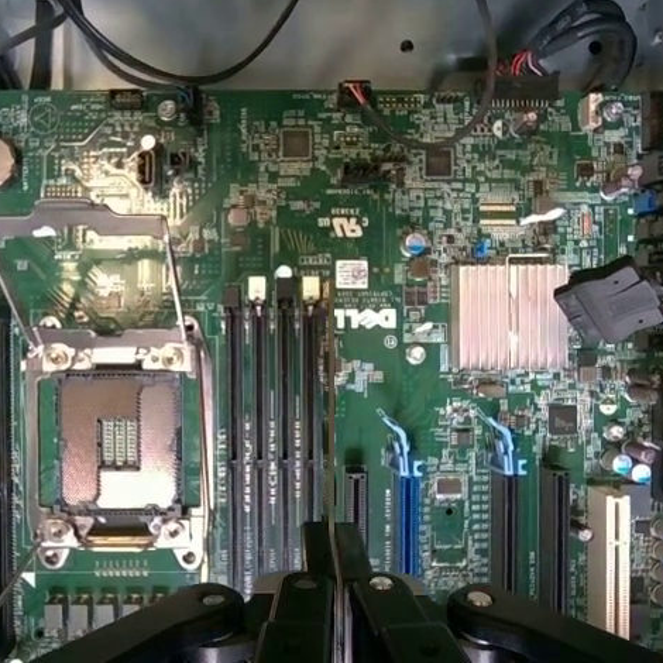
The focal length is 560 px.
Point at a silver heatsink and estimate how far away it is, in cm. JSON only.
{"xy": [509, 325], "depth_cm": 22.0}
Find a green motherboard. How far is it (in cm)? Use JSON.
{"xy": [212, 320], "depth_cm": 22.9}
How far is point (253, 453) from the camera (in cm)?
22.8
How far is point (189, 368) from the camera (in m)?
0.225
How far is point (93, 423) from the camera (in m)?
0.228
